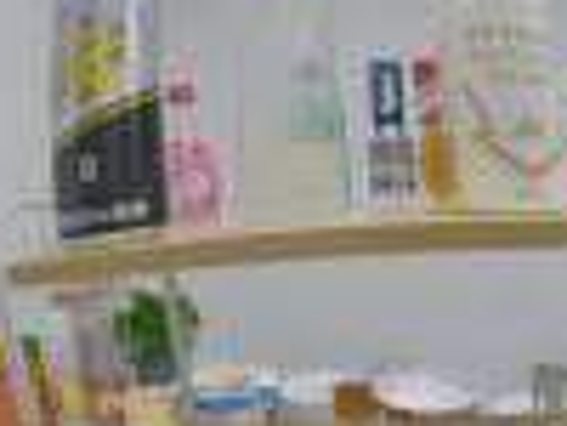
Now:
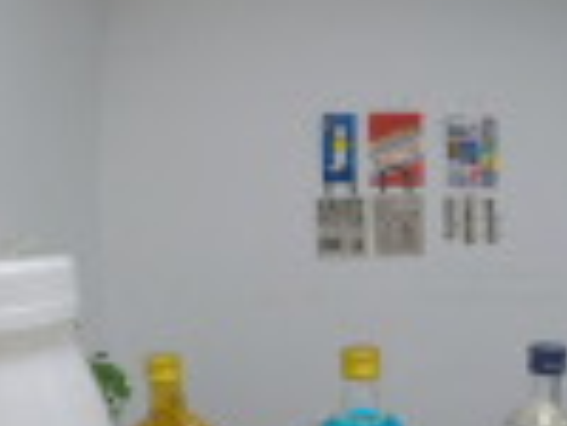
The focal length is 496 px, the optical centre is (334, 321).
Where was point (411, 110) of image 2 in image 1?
hidden
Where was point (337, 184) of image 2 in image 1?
[387, 127]
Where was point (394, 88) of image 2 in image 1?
[434, 37]
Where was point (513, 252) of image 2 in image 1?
hidden
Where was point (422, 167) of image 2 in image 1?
hidden
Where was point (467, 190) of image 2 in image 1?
hidden
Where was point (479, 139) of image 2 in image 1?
hidden
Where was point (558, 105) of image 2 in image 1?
out of view
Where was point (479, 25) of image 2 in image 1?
out of view
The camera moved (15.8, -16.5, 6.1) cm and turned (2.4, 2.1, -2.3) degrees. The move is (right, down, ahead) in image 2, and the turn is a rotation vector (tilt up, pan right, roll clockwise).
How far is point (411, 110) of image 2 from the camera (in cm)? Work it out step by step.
In image 1: hidden, so can't triangulate
Depth ≈ 177.9 cm
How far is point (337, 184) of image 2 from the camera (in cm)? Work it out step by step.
In image 1: (387, 127)
Lens distortion: too large to triangulate
Depth ≈ 184.4 cm
